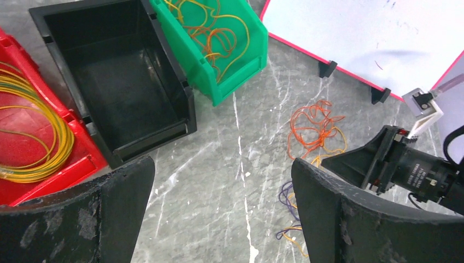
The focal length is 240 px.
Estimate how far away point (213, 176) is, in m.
0.366
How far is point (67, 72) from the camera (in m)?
0.237
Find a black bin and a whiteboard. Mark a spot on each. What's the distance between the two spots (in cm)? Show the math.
Black bin: pixel (103, 38), depth ≈ 32.3 cm
Whiteboard: pixel (392, 40), depth ≈ 45.3 cm
Offset in the image plane ≈ 49.0 cm
Depth offset = 45.3 - 32.3 = 13.0 cm
Distance = √(offset in the image plane² + depth offset²) = √(49.0² + 13.0²) = 50.7 cm
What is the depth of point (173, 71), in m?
0.283
